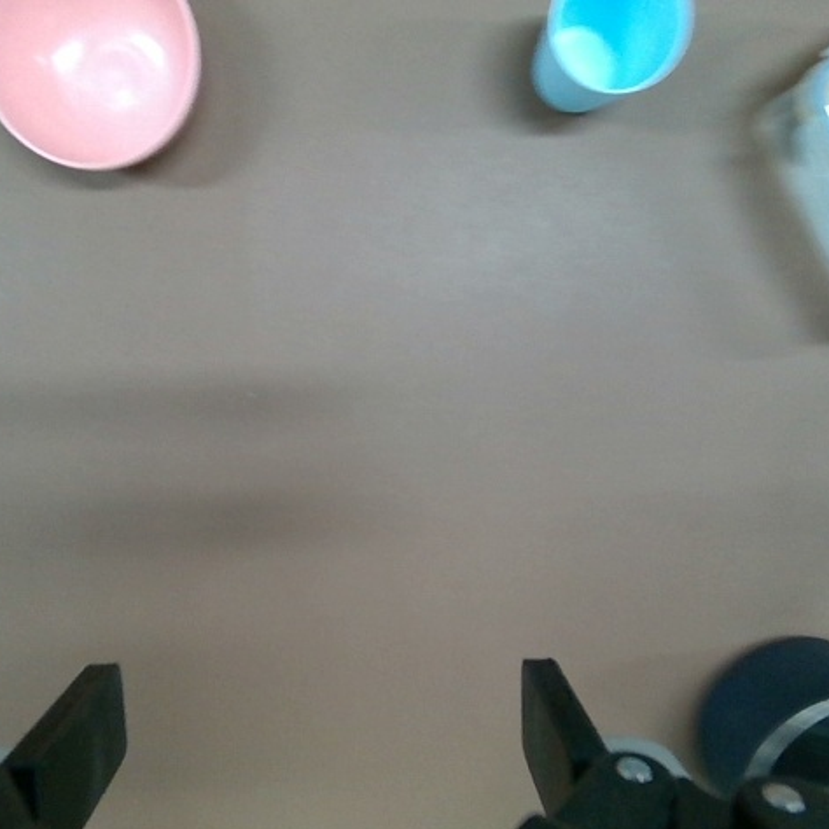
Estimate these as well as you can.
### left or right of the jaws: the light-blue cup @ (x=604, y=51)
right

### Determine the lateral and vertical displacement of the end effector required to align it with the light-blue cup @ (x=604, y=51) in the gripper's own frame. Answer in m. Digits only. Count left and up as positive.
-0.170, 0.272

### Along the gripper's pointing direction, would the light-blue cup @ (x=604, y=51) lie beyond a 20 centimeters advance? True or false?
true

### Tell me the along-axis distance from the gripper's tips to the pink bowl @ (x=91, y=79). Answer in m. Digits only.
0.309

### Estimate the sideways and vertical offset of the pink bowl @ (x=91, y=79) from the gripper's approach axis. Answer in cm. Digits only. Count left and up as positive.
16.9, 25.1

